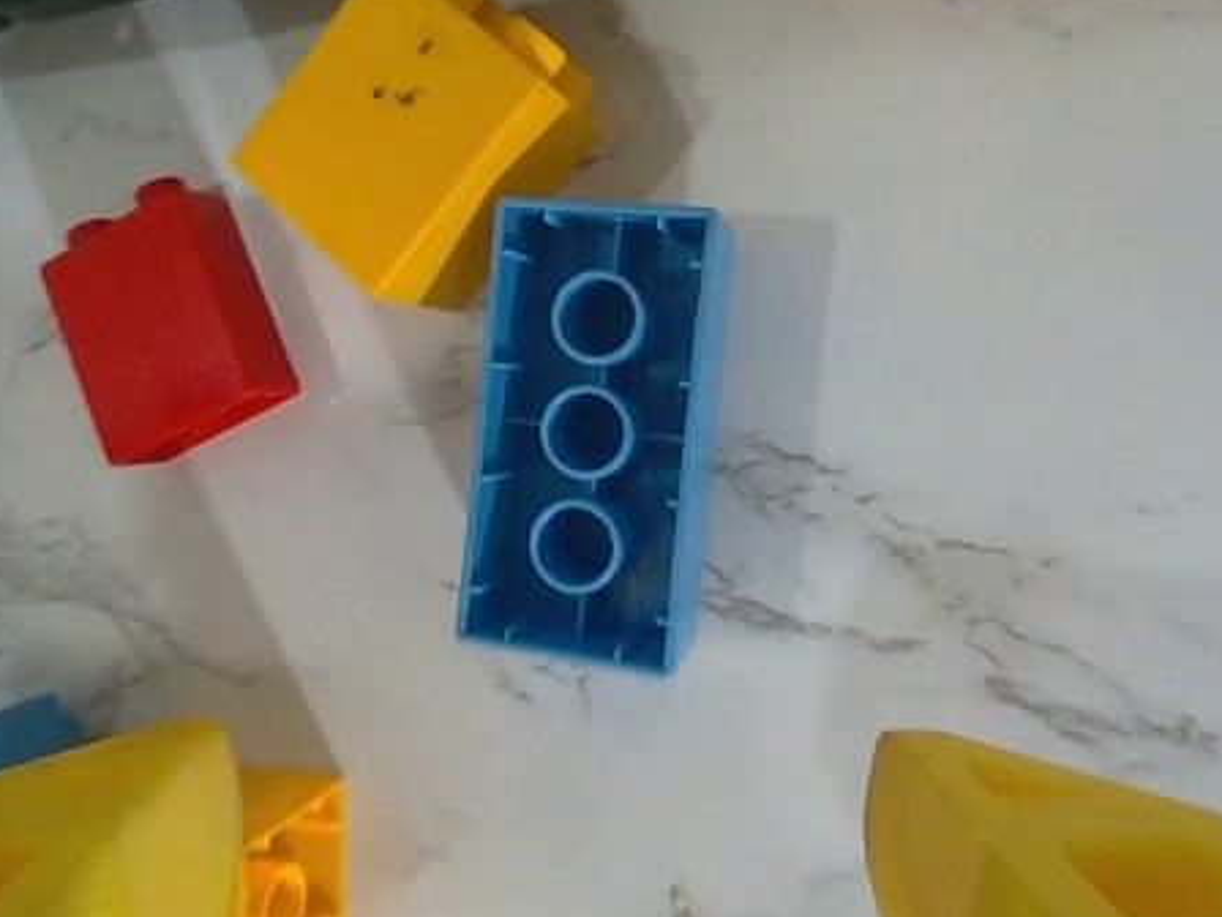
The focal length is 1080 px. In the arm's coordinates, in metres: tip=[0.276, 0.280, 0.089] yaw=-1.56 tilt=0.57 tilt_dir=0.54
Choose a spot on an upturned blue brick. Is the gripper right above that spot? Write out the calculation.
Upturned blue brick: at (590, 427)
Spot straight below the gripper: (683, 657)
Gap right in the picture ≈ -0.015 m
Gap up in the picture ≈ 0.031 m
Picture right, in the arm's axes = (cos(yaw), sin(yaw)) = (cos(-1.56), sin(-1.56)) = (0.011, -1.000)
Picture up, in the arm's axes = (-sin(yaw), cos(yaw)) = (1.000, 0.011)
Move = gap right · picture right + gap up · picture up = -0.015 · (0.011, -1.000) + 0.031 · (1.000, 0.011) = (0.031, 0.015) m
Target = tip + move = (0.276, 0.280) + (0.031, 0.015) = (0.307, 0.295) m
Distance to move = √(0.031² + 0.015²) = 0.034 m
Lined up (within 0.02 m)? 0.034 ≥ 0.02, so no
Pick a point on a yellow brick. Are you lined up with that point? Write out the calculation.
Yellow brick: at (407, 121)
Spot straight below the gripper: (683, 657)
Gap right in the picture ≈ -0.035 m
Gap up in the picture ≈ 0.072 m
Picture right, in the arm's axes = (cos(yaw), sin(yaw)) = (cos(-1.56), sin(-1.56)) = (0.011, -1.000)
Picture up, in the arm's axes = (-sin(yaw), cos(yaw)) = (1.000, 0.011)
Move = gap right · picture right + gap up · picture up = -0.035 · (0.011, -1.000) + 0.072 · (1.000, 0.011) = (0.072, 0.036) m
Target = tip + move = (0.276, 0.280) + (0.072, 0.036) = (0.348, 0.316) m
Distance to move = √(0.072² + 0.036²) = 0.080 m
Lined up (within 0.02 m)? 0.080 ≥ 0.02, so no
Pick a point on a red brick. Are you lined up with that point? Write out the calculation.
Red brick: at (170, 320)
Spot straight below the gripper: (683, 657)
Gap right in the picture ≈ -0.086 m
Gap up in the picture ≈ 0.049 m
Picture right, in the arm's axes = (cos(yaw), sin(yaw)) = (cos(-1.56), sin(-1.56)) = (0.011, -1.000)
Picture up, in the arm's axes = (-sin(yaw), cos(yaw)) = (1.000, 0.011)
Move = gap right · picture right + gap up · picture up = -0.086 · (0.011, -1.000) + 0.049 · (1.000, 0.011) = (0.048, 0.087) m
Target = tip + move = (0.276, 0.280) + (0.048, 0.087) = (0.324, 0.367) m
Distance to move = √(0.048² + 0.087²) = 0.099 m
Lined up (within 0.02 m)? 0.099 ≥ 0.02, so no
